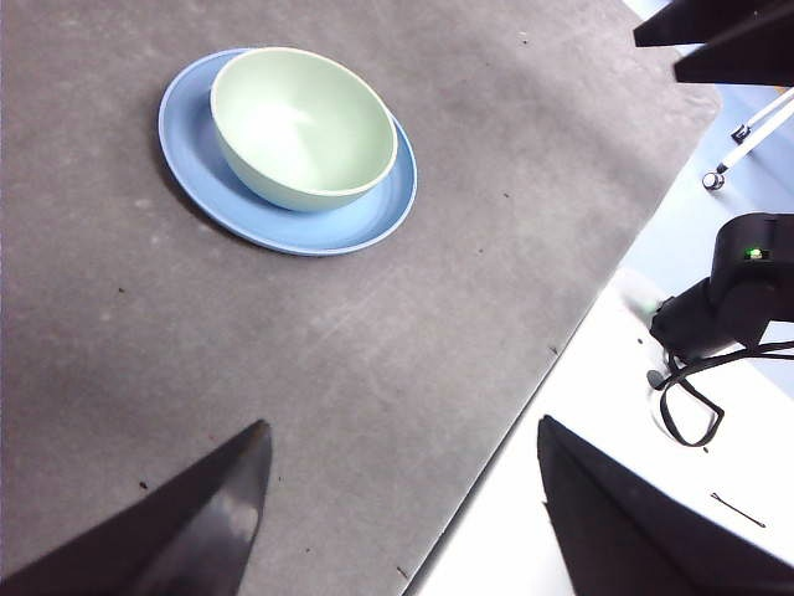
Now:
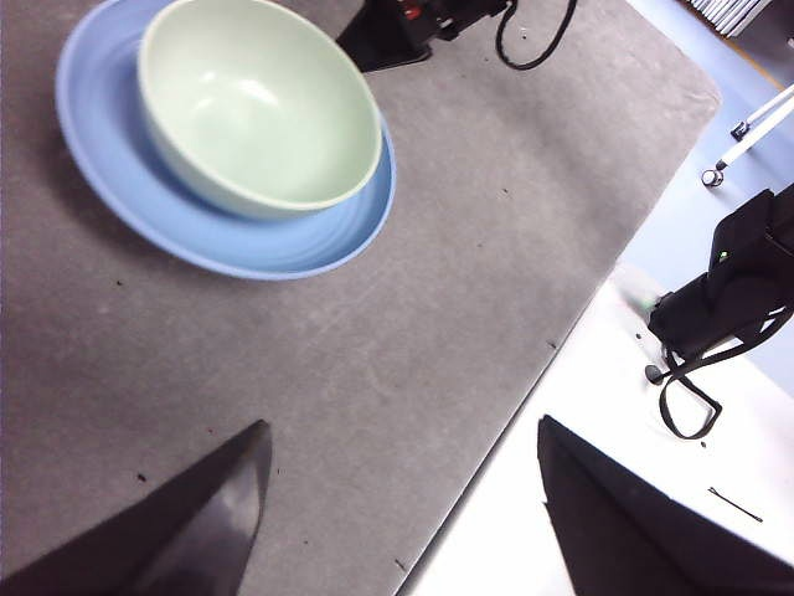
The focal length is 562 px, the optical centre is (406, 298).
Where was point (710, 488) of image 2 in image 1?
[712, 494]
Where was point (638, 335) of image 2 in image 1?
[639, 340]
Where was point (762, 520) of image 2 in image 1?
[764, 526]
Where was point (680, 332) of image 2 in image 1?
[681, 336]
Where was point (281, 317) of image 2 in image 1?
[282, 323]
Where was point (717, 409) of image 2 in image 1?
[720, 413]
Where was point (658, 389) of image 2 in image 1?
[659, 394]
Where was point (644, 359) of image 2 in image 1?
[646, 364]
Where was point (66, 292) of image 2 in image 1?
[67, 300]
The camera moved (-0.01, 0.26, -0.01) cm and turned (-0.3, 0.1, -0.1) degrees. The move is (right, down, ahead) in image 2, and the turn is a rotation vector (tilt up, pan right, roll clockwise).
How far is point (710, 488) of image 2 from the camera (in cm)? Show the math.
In image 1: (712, 494)
Lens distortion: small
Corrected for the turn = (712, 494) rotated by (0.3, -0.1, 0.1) degrees = (710, 491)
Parallax in y = 491 - 488 = 3 px, too small to triangulate
Depth ~ 47.3 cm
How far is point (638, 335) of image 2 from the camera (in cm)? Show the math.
In image 1: (639, 340)
Lens distortion: small
Corrected for the turn = (639, 340) rotated by (0.3, -0.1, 0.1) degrees = (638, 337)
Parallax in y = 337 - 335 = 2 px, too small to triangulate
Depth ~ 52.4 cm
